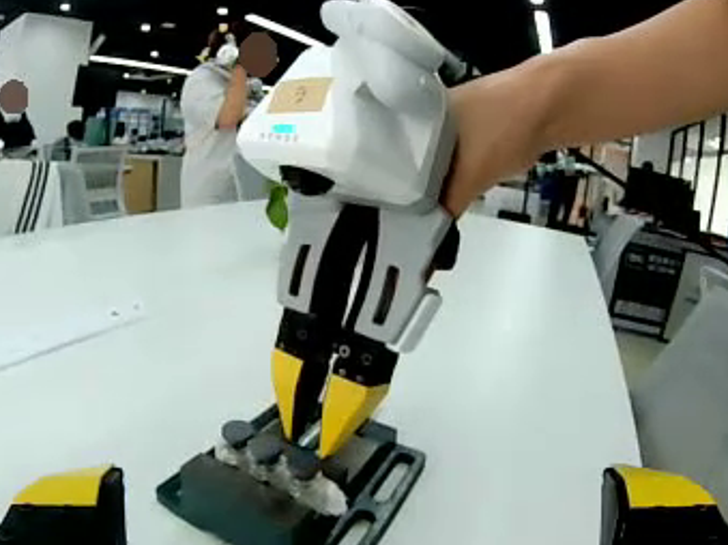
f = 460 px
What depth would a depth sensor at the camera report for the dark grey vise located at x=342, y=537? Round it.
0.24 meters
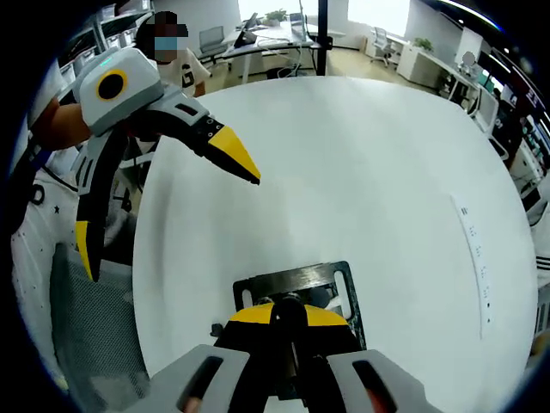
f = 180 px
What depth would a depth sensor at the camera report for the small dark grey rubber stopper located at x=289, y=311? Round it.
0.11 meters
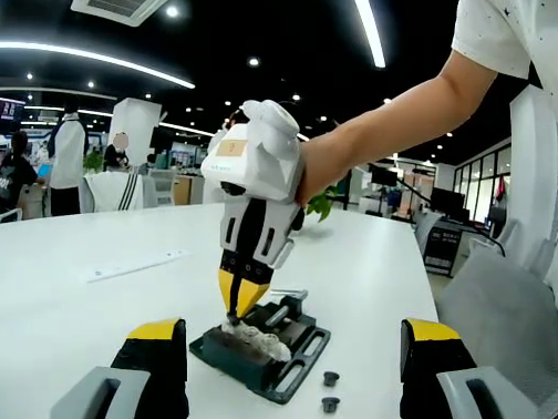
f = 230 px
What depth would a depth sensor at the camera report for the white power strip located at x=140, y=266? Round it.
0.44 meters
